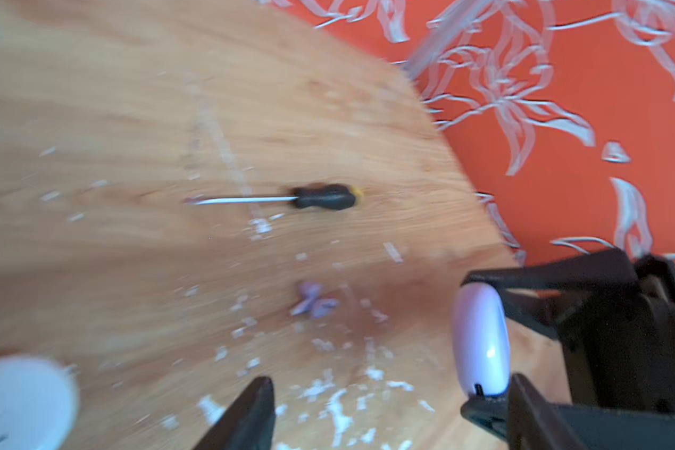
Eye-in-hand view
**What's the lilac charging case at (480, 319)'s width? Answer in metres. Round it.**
0.02 m

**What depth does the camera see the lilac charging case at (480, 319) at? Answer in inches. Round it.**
6 in

